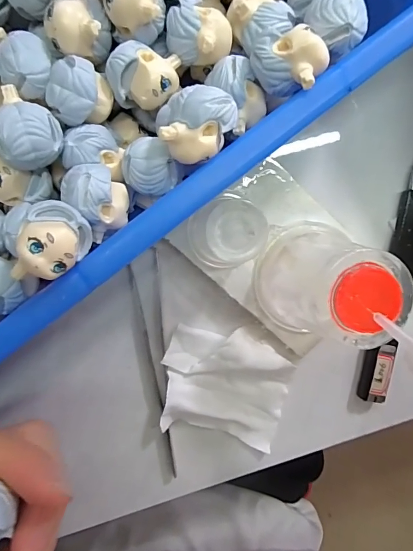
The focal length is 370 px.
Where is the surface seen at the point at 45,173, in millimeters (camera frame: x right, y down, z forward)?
(-67, -42, 153)

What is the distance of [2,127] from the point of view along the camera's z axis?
0.126 metres

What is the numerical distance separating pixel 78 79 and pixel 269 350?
0.158 m

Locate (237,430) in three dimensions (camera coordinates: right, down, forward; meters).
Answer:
(0.018, 0.091, 0.216)

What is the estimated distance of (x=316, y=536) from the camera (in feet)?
1.399

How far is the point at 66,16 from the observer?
132 millimetres

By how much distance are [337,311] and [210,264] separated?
0.073m

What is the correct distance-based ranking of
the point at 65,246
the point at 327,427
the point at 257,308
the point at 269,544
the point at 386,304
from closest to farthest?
the point at 65,246, the point at 386,304, the point at 257,308, the point at 327,427, the point at 269,544

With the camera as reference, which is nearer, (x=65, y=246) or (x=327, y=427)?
(x=65, y=246)

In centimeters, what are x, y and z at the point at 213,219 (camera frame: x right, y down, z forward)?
(0.3, -2.4, 15.7)

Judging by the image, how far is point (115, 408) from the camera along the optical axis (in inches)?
8.33

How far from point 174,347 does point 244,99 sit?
5.03 inches

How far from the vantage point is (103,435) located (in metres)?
0.212

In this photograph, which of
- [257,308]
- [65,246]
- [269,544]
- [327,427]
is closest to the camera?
[65,246]

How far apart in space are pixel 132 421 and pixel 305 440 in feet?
0.349

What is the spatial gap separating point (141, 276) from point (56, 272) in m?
0.076

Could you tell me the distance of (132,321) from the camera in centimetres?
20.3

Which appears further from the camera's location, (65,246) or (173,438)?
(173,438)

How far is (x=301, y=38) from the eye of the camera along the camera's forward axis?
0.129 metres

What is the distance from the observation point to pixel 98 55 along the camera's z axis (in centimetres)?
14.6

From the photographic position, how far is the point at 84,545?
0.330 m

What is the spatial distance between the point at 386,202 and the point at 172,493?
0.213 meters
